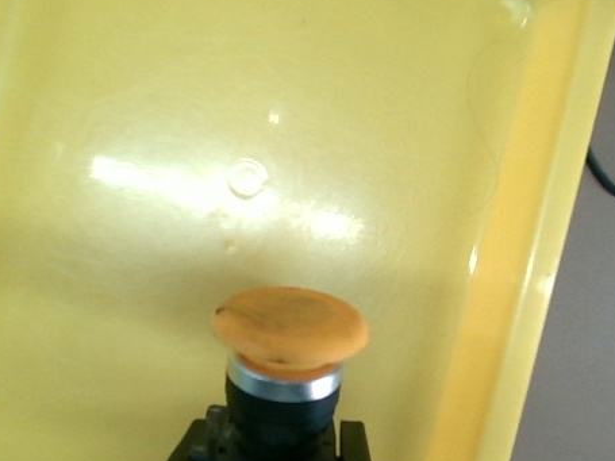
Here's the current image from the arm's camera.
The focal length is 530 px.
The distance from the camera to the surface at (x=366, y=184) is 23 cm.
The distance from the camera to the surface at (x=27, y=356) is 21 cm.
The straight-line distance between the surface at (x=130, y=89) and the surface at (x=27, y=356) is 12 cm.
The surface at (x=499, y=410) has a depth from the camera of 21 cm.
